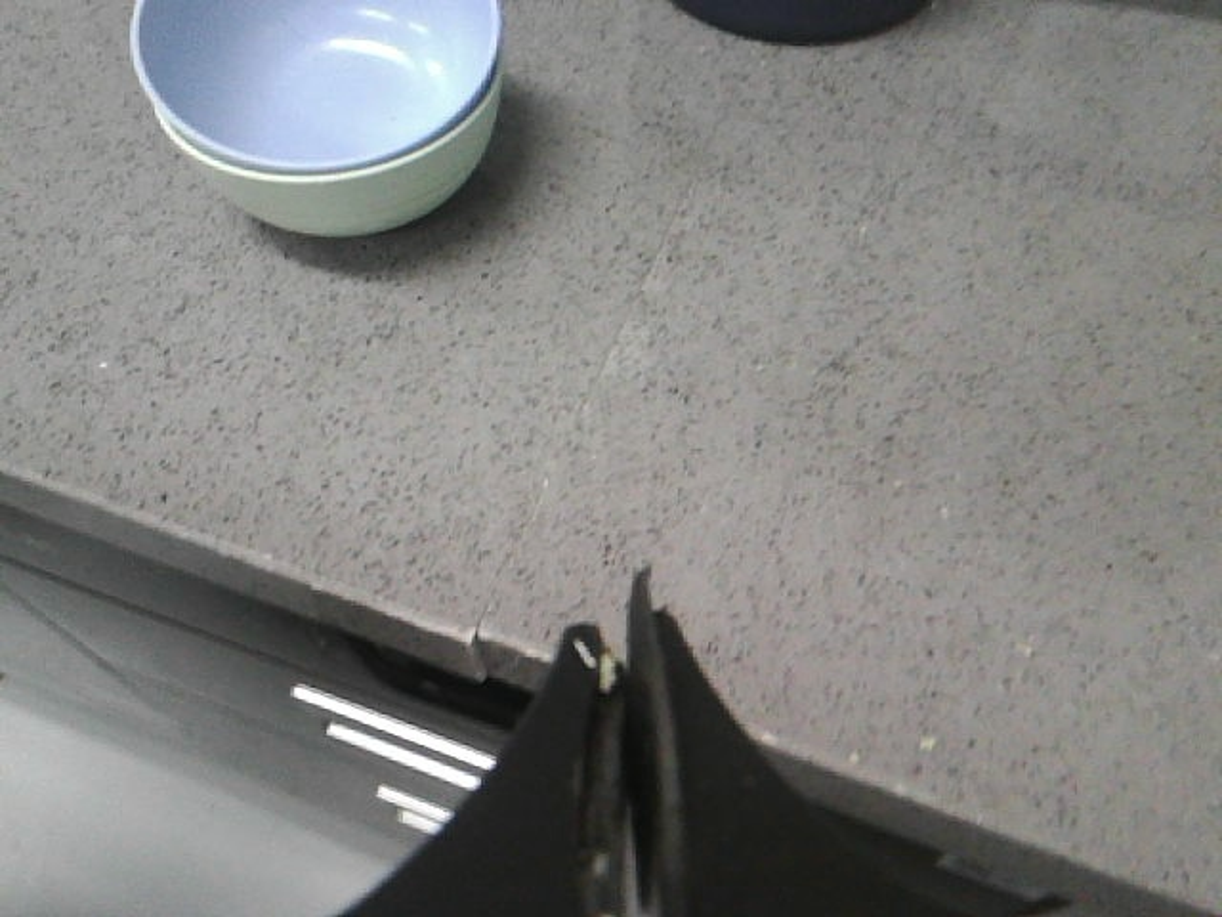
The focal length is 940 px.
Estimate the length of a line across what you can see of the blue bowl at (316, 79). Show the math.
Physical span ≈ 12.1 cm
Edge pixels: (144, 86), (487, 86)
Span in the image = 487 − 144 = 343 px
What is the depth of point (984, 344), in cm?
36.3
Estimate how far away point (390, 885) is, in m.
0.065
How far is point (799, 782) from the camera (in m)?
0.291
